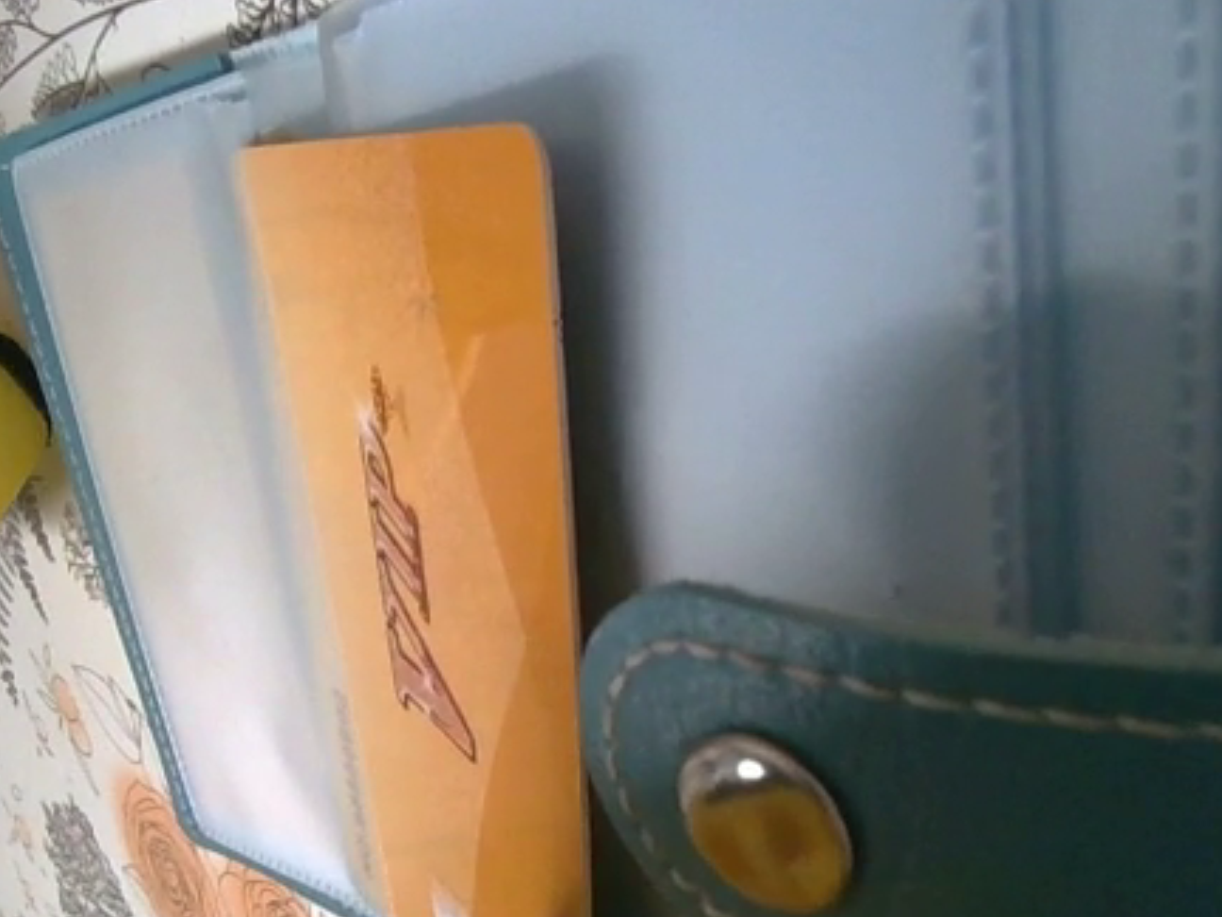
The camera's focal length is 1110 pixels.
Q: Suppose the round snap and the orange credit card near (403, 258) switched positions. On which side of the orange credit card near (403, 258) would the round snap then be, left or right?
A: left
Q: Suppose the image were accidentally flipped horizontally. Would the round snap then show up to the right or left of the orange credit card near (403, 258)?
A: left
